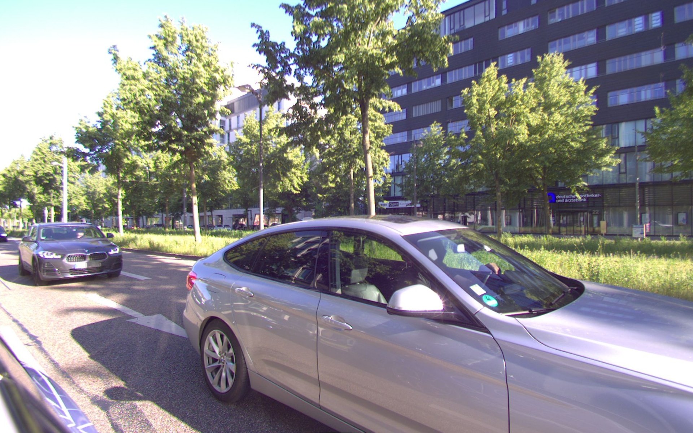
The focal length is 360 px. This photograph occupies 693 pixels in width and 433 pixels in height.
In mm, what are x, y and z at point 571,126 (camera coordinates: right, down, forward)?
(15628, -5866, 24381)

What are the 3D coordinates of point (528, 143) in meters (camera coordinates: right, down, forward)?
(9.36, -3.49, 17.93)

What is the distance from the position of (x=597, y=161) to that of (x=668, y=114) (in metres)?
5.23

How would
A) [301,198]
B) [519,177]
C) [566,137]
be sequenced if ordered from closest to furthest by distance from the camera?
[566,137] < [519,177] < [301,198]

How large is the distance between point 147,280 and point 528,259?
9.26m

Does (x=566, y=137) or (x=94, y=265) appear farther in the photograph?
(x=566, y=137)

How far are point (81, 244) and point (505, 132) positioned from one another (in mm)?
17405

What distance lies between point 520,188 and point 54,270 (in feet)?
88.5

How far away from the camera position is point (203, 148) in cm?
1561

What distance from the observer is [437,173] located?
104 ft

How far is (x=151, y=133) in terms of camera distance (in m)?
16.3

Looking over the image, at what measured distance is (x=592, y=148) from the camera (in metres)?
24.2

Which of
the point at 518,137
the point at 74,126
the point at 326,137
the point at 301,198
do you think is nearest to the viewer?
the point at 326,137

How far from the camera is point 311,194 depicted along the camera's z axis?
132 feet

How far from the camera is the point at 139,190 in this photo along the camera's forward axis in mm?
49958

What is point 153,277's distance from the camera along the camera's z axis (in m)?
9.89

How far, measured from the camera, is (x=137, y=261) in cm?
1424

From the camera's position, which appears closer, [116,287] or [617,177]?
[116,287]

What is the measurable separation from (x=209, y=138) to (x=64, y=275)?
8.24m

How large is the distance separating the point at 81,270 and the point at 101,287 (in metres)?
1.14

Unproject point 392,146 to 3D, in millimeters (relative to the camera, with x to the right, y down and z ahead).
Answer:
(7363, -9662, 52153)

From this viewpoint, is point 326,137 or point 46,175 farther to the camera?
point 46,175

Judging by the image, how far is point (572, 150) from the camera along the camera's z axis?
81.4 ft
